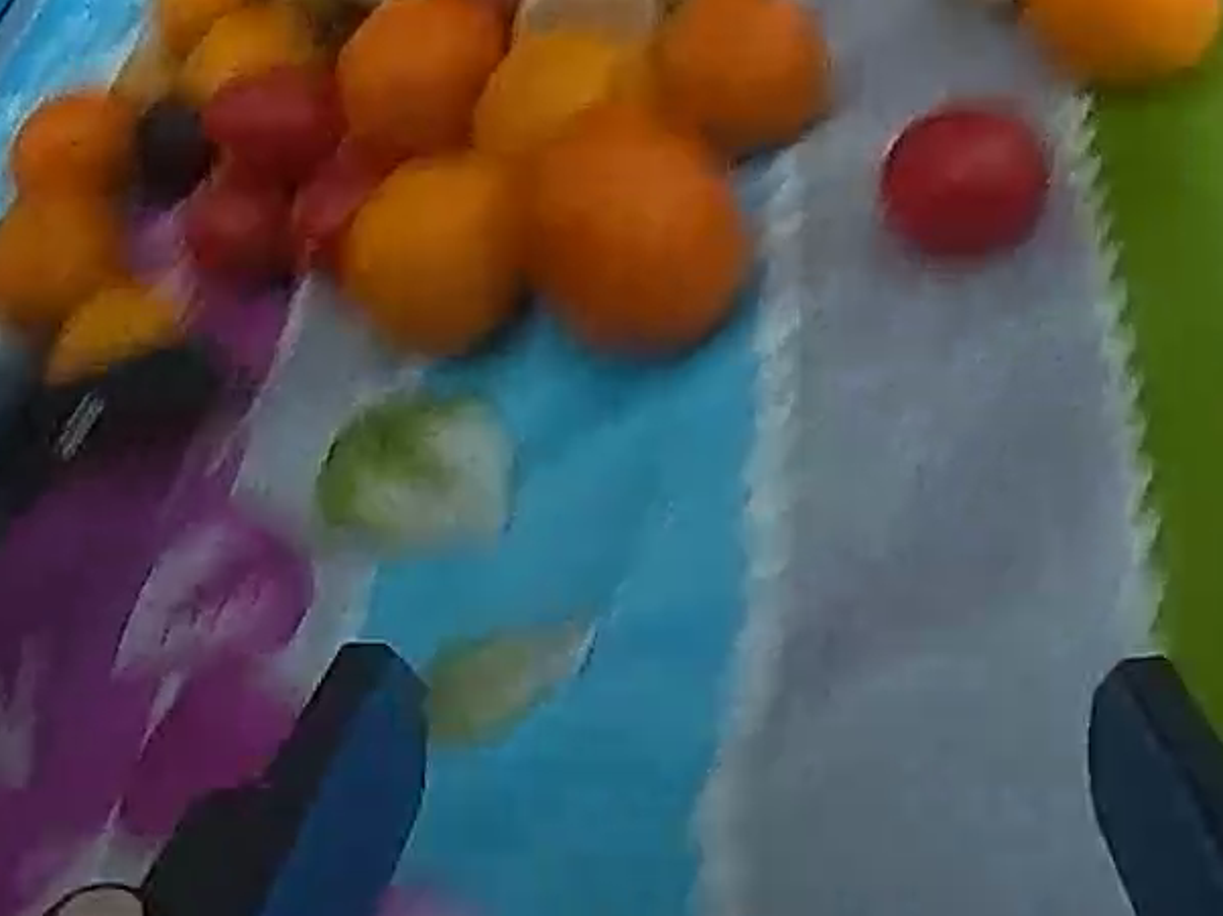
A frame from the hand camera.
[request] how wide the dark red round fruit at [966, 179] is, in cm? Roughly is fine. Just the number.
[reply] 3
